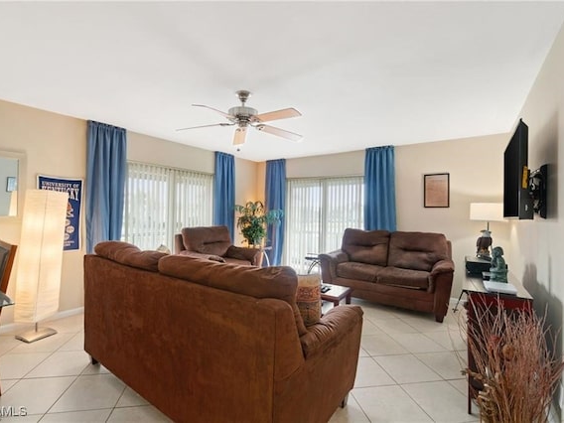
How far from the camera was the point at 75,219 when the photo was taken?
351 centimetres

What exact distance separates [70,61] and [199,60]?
0.99m

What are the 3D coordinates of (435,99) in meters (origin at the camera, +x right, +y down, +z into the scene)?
(1.54, -1.12, 2.91)

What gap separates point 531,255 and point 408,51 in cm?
207

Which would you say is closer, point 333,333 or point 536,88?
point 333,333

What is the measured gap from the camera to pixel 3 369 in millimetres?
2254

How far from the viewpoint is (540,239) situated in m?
2.25

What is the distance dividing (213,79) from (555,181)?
2586 mm

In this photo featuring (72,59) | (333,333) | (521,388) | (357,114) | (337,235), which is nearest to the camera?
(521,388)

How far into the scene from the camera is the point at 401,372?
2412 millimetres

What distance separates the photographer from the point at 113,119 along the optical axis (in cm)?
358

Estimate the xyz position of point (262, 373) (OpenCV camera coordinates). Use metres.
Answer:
(-0.09, 0.72, 1.27)

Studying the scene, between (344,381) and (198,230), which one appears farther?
(198,230)

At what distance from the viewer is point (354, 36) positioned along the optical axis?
1846mm

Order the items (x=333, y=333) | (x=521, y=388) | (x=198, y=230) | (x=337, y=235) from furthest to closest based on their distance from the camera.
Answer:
(x=337, y=235) → (x=198, y=230) → (x=333, y=333) → (x=521, y=388)

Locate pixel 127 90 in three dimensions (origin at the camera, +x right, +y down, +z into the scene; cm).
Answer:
(-148, -116, 270)

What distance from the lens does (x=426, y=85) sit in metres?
2.58

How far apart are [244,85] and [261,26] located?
85 centimetres

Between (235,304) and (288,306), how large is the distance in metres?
0.25

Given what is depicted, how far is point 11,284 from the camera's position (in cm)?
303

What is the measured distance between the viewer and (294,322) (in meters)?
1.35

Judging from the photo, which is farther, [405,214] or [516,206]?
[405,214]

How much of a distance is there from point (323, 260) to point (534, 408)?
3284 millimetres
